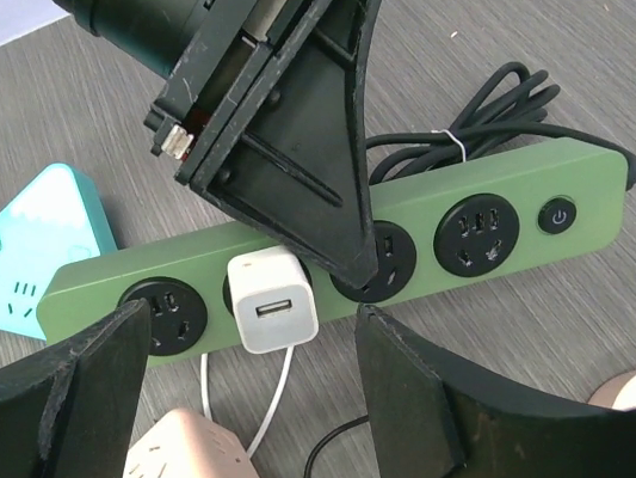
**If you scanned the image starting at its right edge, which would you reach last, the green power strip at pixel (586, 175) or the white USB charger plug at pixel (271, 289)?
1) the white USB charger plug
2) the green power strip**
1

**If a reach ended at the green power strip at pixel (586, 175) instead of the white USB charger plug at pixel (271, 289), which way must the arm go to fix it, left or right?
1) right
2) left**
2

